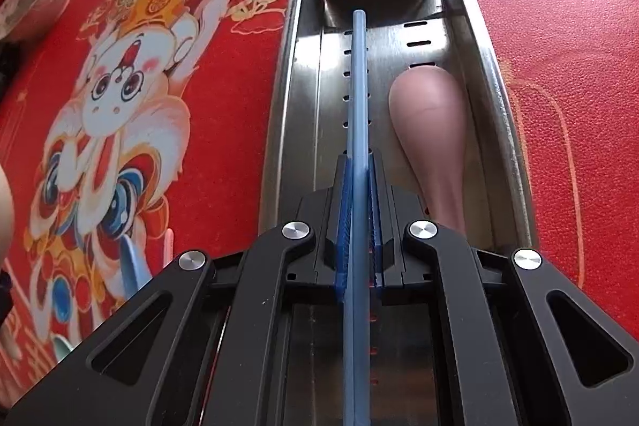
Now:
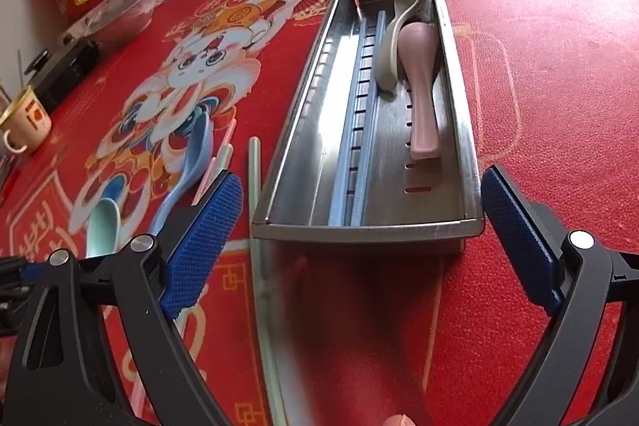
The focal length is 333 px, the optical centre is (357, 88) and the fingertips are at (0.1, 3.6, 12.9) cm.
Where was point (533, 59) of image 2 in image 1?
[604, 146]
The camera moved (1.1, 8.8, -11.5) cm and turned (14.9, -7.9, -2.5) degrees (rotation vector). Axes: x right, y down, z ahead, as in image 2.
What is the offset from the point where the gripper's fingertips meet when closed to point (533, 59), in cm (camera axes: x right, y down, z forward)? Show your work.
Same point in image 1: (604, 146)
Lens distortion: too large to triangulate
Estimated depth: about 21.7 cm
Right of the camera: about 12.8 cm
Down from the camera: about -2.1 cm
Offset = (right, down, depth) - fingertips = (12.8, -2.1, 21.7) - (0.1, 3.6, 12.9) = (12.7, -5.7, 8.8) cm
Would the fingertips close on that exact spot? no
